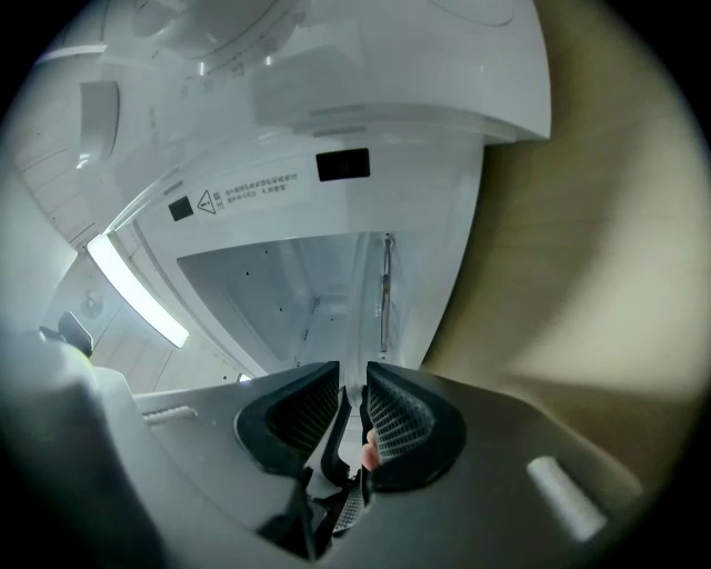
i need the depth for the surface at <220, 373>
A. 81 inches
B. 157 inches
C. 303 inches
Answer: A
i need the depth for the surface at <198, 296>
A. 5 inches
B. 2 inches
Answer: A
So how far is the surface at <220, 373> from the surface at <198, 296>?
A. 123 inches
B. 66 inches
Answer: A
